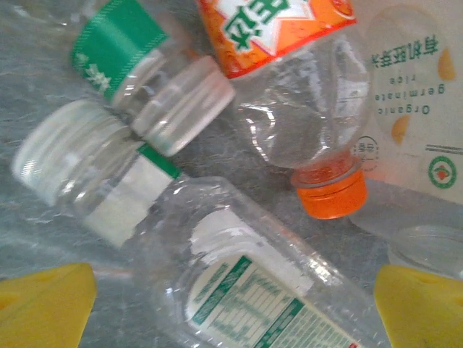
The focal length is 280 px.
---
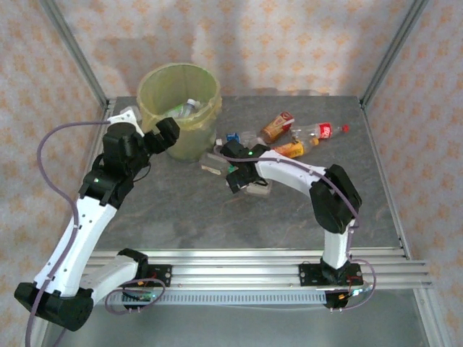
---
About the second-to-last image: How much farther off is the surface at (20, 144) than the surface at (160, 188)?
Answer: 22 millimeters
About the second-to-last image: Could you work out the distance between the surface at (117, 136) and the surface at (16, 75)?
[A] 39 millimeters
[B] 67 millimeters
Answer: [B]
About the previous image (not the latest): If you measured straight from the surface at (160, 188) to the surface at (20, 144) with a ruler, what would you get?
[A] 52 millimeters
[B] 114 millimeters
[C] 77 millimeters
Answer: [C]
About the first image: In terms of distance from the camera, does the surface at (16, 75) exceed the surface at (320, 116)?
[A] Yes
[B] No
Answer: [A]
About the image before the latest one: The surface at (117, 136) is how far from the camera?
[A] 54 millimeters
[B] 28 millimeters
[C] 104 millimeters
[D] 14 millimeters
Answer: [C]
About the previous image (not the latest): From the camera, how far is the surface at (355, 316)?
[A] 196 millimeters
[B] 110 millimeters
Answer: [B]
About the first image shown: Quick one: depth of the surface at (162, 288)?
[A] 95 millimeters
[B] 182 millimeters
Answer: [A]
